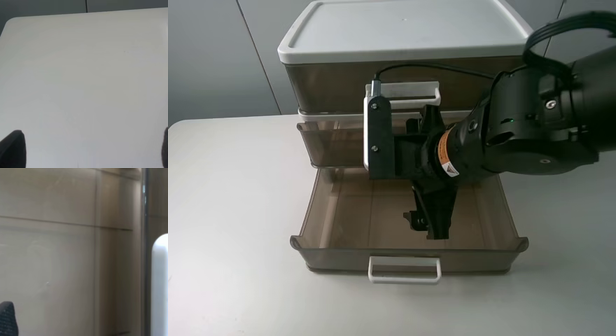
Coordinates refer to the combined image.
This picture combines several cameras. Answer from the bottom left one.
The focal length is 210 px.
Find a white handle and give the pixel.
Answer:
[165,284]

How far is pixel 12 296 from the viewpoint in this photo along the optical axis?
0.727 feet

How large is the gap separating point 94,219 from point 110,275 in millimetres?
75

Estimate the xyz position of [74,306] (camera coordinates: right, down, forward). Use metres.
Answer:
(-0.011, 0.065, 0.254)

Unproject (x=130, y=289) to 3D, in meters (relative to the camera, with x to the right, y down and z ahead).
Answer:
(0.064, 0.052, 0.291)

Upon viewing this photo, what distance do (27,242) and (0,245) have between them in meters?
0.03

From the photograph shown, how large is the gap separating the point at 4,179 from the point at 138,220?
0.18m

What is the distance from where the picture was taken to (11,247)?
0.722 ft

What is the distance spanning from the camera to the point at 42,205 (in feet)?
0.77

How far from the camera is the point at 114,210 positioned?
0.28m

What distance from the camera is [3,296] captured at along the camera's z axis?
8.55 inches

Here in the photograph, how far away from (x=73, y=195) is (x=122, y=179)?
0.08 meters

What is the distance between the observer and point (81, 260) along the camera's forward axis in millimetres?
257

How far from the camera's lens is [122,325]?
0.937ft

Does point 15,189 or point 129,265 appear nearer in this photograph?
point 15,189

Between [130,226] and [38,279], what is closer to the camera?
[38,279]

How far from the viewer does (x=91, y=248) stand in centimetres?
26.3
